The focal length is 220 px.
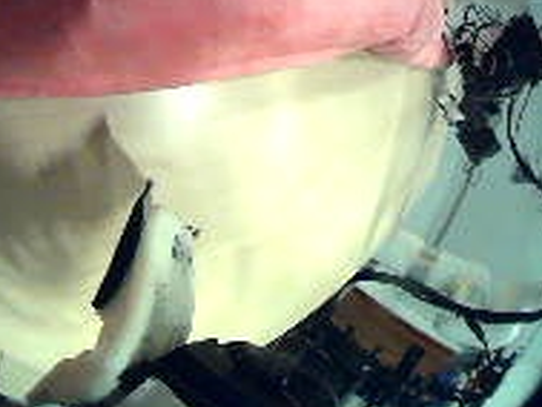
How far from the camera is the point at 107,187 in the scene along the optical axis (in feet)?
0.201

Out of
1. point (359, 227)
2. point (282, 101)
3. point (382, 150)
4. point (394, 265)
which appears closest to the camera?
point (282, 101)

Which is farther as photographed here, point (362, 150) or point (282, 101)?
point (362, 150)

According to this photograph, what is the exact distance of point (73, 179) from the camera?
5.2 centimetres

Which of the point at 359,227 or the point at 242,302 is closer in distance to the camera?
the point at 242,302

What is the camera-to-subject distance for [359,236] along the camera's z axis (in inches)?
11.06

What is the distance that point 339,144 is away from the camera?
0.136 metres

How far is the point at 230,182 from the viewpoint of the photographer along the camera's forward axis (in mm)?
93

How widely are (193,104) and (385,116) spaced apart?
17.0 centimetres

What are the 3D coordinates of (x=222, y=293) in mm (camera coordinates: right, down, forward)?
(-30, 60, 142)

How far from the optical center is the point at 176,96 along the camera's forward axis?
58mm

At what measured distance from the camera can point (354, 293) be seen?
5.348ft

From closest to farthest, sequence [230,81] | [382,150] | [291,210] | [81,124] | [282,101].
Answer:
[81,124] → [230,81] → [282,101] → [291,210] → [382,150]

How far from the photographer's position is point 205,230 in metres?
0.100

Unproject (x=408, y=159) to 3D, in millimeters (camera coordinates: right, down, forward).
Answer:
(203, -50, 290)

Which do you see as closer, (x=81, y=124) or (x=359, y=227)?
(x=81, y=124)

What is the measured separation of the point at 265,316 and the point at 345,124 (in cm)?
19.2

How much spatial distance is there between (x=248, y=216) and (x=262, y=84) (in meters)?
0.065

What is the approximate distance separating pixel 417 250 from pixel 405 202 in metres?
0.119

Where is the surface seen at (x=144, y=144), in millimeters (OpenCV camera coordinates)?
(-41, -17, 61)

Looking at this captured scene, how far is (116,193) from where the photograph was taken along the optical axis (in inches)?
2.53

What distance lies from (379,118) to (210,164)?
0.489 ft
